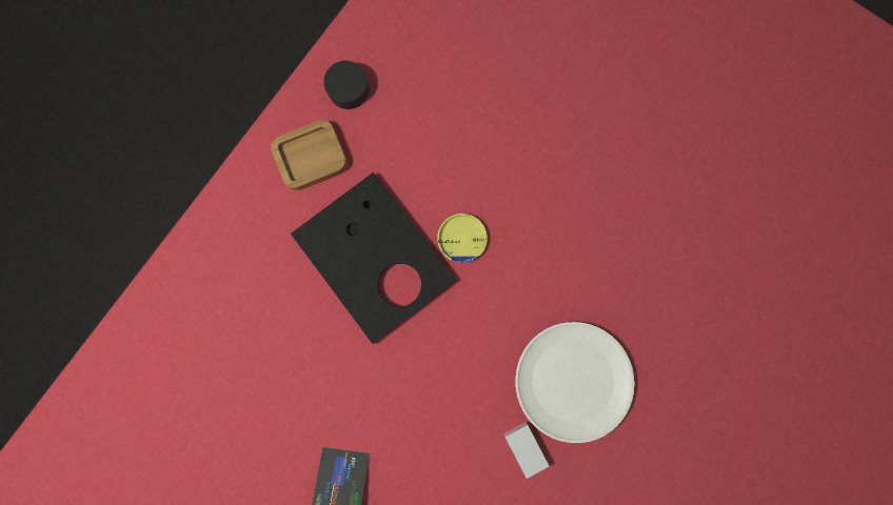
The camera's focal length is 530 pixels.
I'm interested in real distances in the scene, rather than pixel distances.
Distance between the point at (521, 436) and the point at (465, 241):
24.3 cm
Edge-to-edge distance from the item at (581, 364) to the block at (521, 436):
0.5 cm
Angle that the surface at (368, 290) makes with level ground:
0°
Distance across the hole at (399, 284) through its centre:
5.3 cm
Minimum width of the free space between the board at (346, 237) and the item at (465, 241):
0.7 cm
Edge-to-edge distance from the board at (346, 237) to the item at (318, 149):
2.6 cm
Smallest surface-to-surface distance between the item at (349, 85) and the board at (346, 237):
9.0 cm
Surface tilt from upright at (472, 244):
90°
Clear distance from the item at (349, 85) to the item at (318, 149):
2.7 cm
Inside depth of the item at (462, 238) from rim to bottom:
0.7 cm
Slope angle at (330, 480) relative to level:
14°
